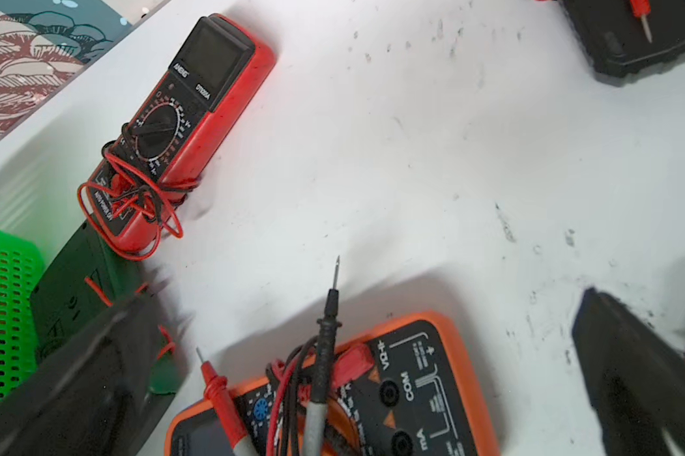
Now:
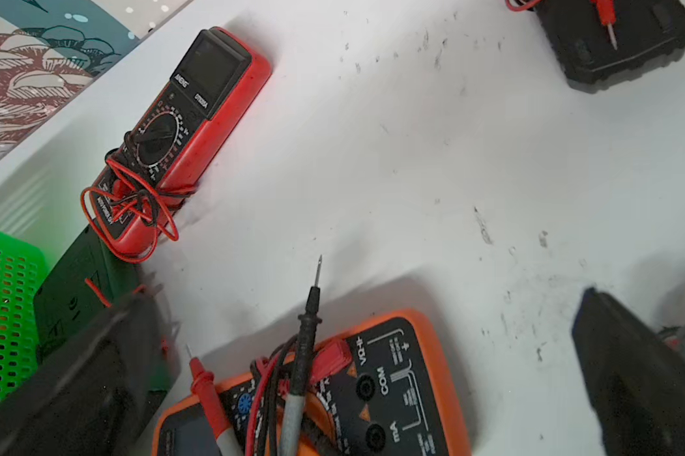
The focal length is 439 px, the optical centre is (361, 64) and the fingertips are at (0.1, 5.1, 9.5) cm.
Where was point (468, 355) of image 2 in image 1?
[493, 357]
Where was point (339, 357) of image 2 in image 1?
[361, 362]
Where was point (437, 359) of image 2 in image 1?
[462, 363]
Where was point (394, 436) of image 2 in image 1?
[422, 444]
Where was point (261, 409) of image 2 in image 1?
[280, 417]
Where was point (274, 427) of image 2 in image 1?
[294, 435]
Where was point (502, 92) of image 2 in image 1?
[523, 85]
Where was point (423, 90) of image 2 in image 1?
[438, 82]
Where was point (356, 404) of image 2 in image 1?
[380, 410]
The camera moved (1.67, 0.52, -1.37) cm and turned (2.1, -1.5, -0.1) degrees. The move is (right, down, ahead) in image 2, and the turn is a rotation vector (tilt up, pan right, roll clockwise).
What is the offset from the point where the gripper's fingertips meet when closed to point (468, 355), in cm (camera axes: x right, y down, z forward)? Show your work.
Same point in image 1: (493, 357)
Lens distortion: small
Without the rotation = (493, 357) rotated by (-2.1, 1.5, 0.1) degrees = (509, 384)
Disparity in x = 509 − 468 = 41 px
Pixels from centre = 509 − 361 = 148 px
Depth = (focal length × move right − pixels from centre × move ahead) ÷ disparity = (439 × 1.67 − 148 × (-1.37)) ÷ 41 = (733.13 − (-202.76)) ÷ 41 = 935.89 ÷ 41 = 22.8 cm
Right of the camera ≈ 5.6 cm
Down from the camera ≈ 14.1 cm
From the fingertips = (right, down, depth) − fingertips = (5.6, 14.1, 22.8) − (0.1, 5.1, 9.5) = (5.5, 9.0, 13.3) cm
Is that point where the fingertips would close? no
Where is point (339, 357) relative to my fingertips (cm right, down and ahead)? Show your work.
Same point in image 1: (361, 362)
Lens distortion: small
Without the rotation = (361, 362) rotated by (-2.1, 1.5, 0.1) degrees = (372, 386)
Disparity in x = 372 − 339 = 33 px
Pixels from centre = 372 − 361 = 11 px
Depth = (focal length × move right − pixels from centre × move ahead) ÷ disparity = (439 × 1.67 − 11 × (-1.37)) ÷ 33 = (733.13 − (-15.07)) ÷ 33 = 748.2 ÷ 33 = 22.7 cm
Right of the camera ≈ -1.1 cm
Down from the camera ≈ 14.2 cm
From the fingertips = (right, down, depth) − fingertips = (-1.1, 14.2, 22.7) − (0.1, 5.1, 9.5) = (-1.2, 9.1, 13.2) cm
Is that point where the fingertips would close? no
